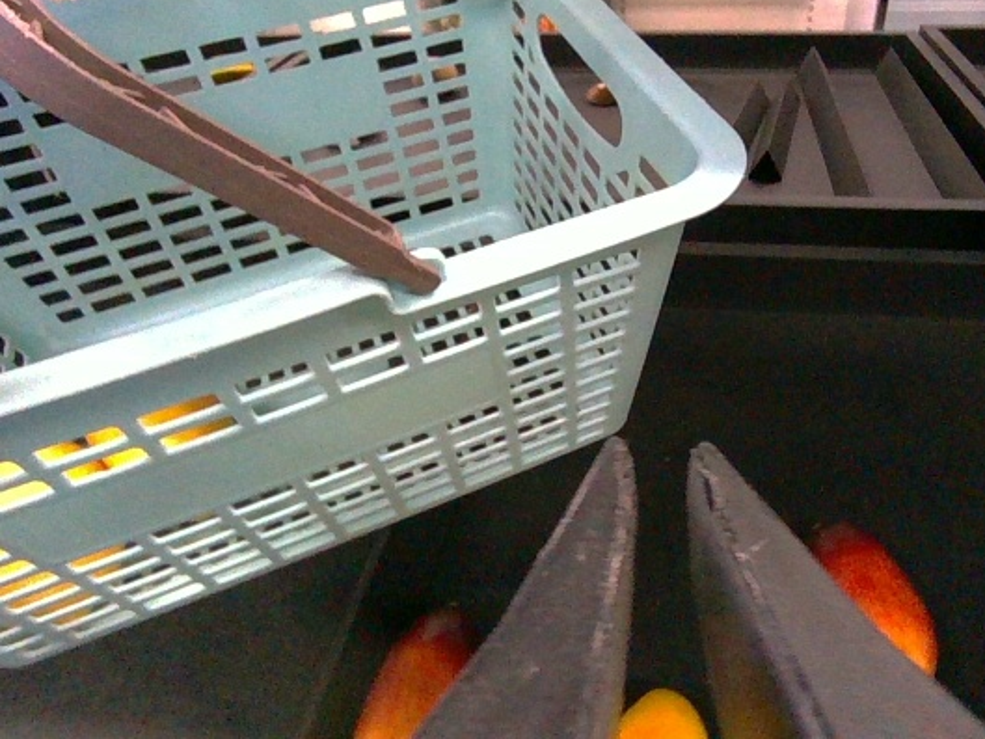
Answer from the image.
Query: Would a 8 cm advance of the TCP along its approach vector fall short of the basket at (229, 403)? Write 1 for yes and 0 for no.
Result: 1
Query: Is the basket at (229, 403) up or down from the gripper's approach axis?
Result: In the gripper frame, the vertical direction toward the basket at (229, 403) is down.
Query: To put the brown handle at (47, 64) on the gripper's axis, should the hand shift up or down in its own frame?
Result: To aim directly at the brown handle at (47, 64), the end effector must shift, in its own frame, up.
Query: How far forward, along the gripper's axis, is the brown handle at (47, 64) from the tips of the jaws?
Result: Moving straight along its axis, the tool tip reaches the level of the brown handle at (47, 64) after 3.1 in.
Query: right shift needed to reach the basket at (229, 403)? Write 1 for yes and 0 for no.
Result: 0
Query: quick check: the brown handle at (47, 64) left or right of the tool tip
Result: For alignment with the brown handle at (47, 64), the direction of travel is left.
